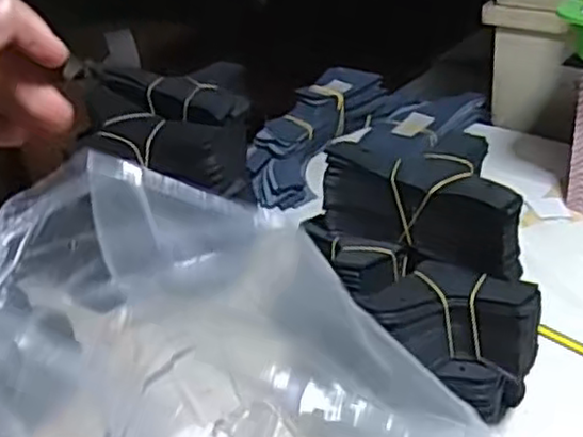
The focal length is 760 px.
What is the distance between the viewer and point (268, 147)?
815 millimetres

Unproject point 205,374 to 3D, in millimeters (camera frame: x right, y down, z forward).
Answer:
(-40, 72, 354)

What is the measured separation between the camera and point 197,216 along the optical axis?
0.867 ft

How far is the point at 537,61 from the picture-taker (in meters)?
0.88

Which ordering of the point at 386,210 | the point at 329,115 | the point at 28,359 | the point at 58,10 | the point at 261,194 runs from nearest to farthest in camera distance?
the point at 28,359, the point at 386,210, the point at 261,194, the point at 329,115, the point at 58,10

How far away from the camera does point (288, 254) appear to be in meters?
0.28

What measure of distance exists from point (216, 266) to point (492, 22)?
0.70 metres

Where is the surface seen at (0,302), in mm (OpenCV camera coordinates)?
(-99, 28, 262)

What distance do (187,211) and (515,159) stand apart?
62.7cm

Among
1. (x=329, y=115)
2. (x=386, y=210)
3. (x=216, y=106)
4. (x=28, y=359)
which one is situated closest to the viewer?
(x=28, y=359)

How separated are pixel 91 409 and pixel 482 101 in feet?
2.48

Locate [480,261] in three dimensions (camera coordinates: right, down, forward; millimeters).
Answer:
(115, 26, 464)

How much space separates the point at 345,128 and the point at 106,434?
0.64 metres

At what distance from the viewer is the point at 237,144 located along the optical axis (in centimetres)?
58.5

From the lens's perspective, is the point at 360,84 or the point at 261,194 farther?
the point at 360,84

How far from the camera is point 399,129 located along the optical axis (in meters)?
0.85

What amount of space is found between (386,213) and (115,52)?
93.63 inches

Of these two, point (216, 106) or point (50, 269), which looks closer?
point (50, 269)

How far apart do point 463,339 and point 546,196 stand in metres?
0.33

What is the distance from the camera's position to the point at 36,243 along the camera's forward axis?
0.27 m

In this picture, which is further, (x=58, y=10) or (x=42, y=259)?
(x=58, y=10)

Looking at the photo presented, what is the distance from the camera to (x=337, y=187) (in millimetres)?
503

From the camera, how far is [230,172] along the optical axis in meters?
0.58
